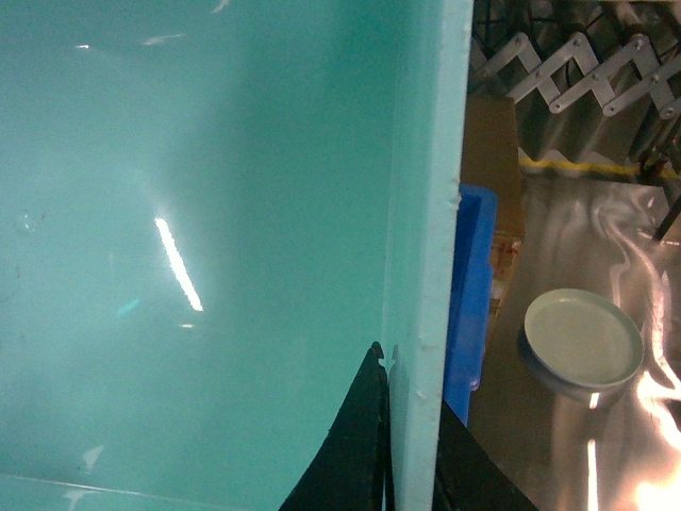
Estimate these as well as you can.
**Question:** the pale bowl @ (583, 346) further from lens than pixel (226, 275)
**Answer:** Yes.

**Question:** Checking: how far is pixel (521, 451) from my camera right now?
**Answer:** 24.2 inches.

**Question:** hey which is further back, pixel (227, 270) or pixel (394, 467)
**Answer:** Pixel (227, 270).

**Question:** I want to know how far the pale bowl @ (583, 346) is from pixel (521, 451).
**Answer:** 9.2 inches.

